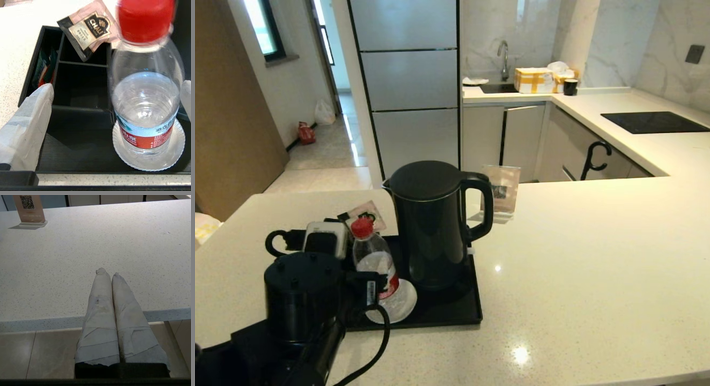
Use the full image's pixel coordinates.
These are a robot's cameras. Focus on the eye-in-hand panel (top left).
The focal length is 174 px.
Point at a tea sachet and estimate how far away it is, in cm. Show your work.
Pixel: (88, 29)
Opposite edges: (70, 42), (111, 15)
Size in the image = sqrt((111 - 70)^2 + (42 - 15)^2) = 49 px
Actual size ≈ 9.3 cm
Distance = focal length * actual size / size in the image = 174 * 9.3 / 49 = 33.0 cm
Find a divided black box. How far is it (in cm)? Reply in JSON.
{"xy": [80, 84], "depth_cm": 31.5}
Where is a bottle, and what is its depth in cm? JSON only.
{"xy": [146, 106], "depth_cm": 13.8}
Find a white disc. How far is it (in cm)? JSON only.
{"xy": [170, 156], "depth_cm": 24.6}
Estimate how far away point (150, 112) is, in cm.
14.1
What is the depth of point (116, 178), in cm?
25.1
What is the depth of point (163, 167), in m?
0.23
